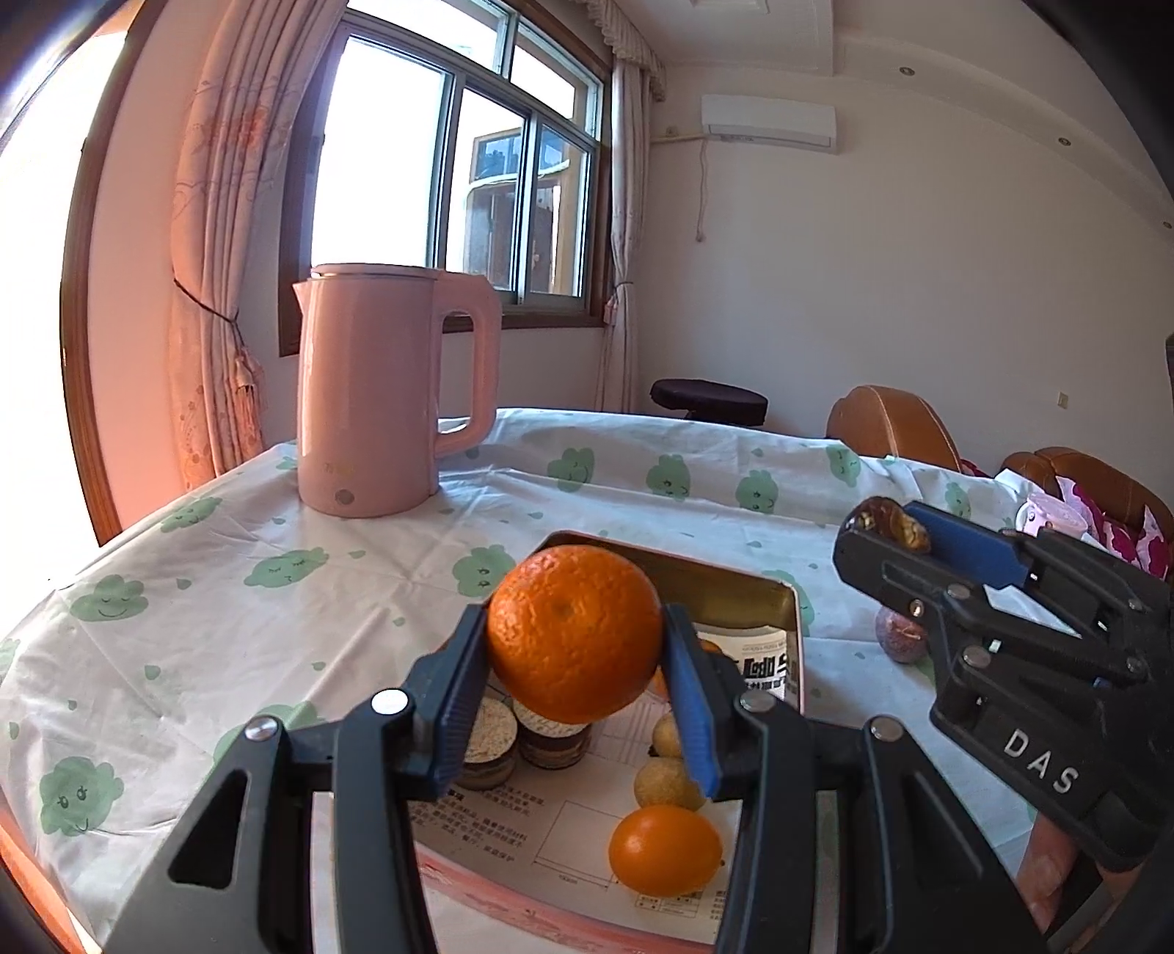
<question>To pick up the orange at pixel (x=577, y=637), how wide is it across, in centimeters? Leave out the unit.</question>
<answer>4.2</answer>
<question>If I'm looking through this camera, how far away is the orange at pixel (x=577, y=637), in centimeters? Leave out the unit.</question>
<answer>9.8</answer>
